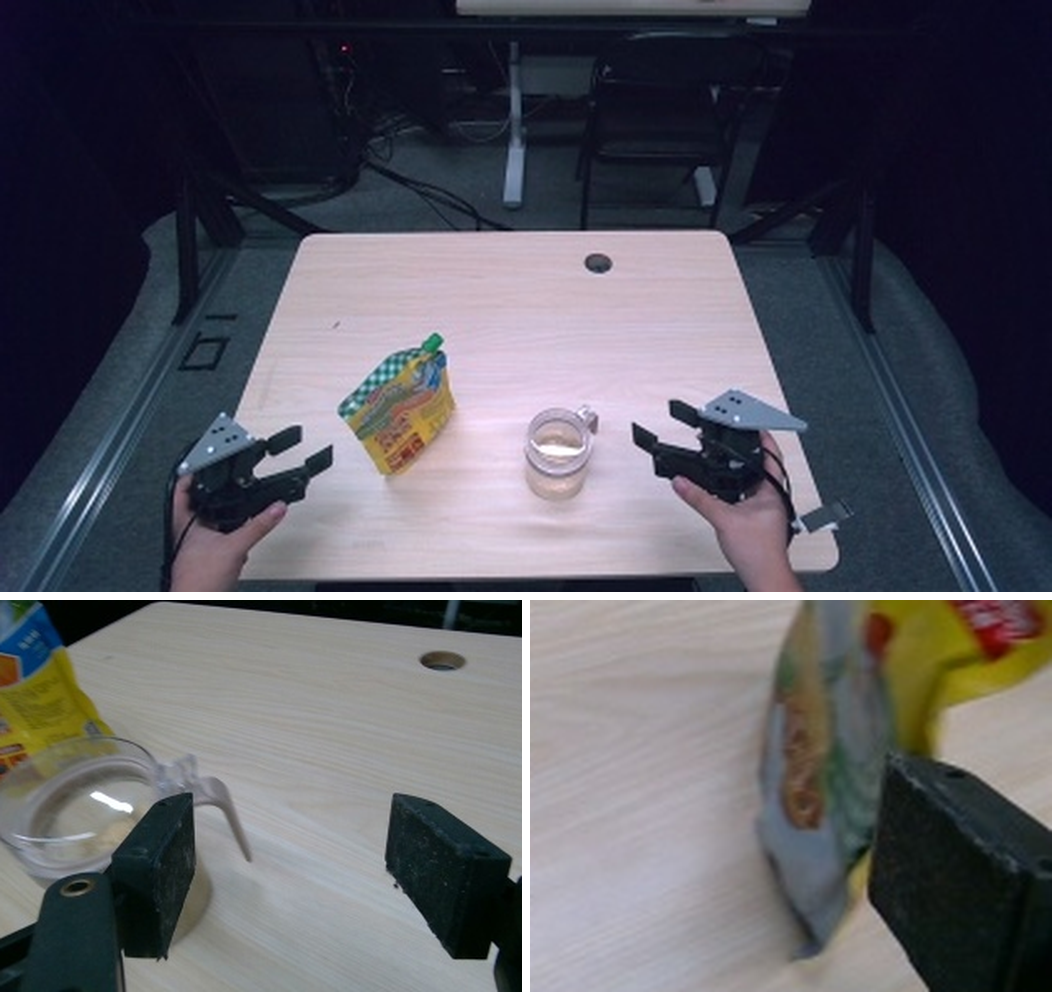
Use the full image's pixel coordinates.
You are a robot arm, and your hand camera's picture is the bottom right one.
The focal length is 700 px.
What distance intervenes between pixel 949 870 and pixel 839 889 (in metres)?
0.09

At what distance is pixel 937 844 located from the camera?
97mm

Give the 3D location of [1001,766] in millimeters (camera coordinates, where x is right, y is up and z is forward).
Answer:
(80, 11, 298)

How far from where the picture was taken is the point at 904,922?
0.11m

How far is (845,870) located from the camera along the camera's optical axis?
181 mm

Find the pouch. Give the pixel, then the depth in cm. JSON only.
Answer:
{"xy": [871, 682], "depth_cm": 16.4}

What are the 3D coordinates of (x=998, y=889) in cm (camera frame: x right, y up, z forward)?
(2.3, -1.1, 8.5)

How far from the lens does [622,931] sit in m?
0.20

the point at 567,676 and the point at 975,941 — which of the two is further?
the point at 567,676

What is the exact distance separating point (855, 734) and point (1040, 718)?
173 mm

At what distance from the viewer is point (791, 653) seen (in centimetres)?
23.5

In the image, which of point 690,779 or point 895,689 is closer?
point 895,689

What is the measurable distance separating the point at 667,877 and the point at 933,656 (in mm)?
112

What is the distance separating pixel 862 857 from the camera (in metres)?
0.17

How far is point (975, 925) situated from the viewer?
89mm

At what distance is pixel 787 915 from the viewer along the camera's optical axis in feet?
0.72

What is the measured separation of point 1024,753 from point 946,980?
0.750 ft

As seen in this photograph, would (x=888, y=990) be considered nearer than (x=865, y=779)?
No
